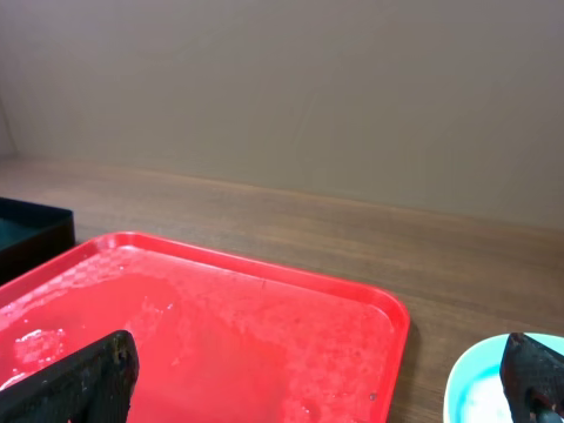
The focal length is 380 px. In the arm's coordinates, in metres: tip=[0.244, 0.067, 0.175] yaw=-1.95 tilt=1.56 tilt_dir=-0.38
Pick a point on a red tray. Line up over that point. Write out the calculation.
Red tray: at (269, 340)
Going straight down, the gripper lands: below the picture
Error right in the picture ≈ -0.044 m
Error up in the picture ≈ 0.195 m
Picture right, in the arm's axes = (cos(yaw), sin(yaw)) = (cos(-1.95), sin(-1.95)) = (-0.370, -0.929)
Picture up, in the arm's axes = (-sin(yaw), cos(yaw)) = (0.929, -0.370)
Move = error right × picture right + error up × picture up = -0.044 × (-0.370, -0.929) + 0.195 × (0.929, -0.370) = (0.197, -0.031) m
Goal = tip + move = (0.244, 0.067) + (0.197, -0.031) = (0.441, 0.036) m
Length of the move = √(0.197² + (-0.031)²) = 0.199 m
Lined up before moving (within 0.02 m)? 0.199 ≥ 0.02, so no
